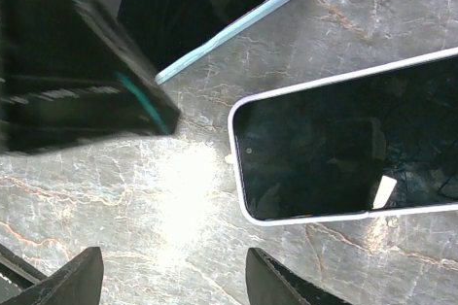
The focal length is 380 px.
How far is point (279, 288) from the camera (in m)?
0.100
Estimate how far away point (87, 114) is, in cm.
14.5
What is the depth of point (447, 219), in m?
0.194
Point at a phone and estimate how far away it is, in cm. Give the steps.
Position in the image: (389, 139)
Opposite edges: (358, 71), (373, 215)
Span in the image = √((373 - 358)² + (215 - 71)²) = 145 px
Physical span ≈ 7.4 cm
Depth = focal length · physical span / span in the image = 380 · 7.4 / 145 = 19.4 cm
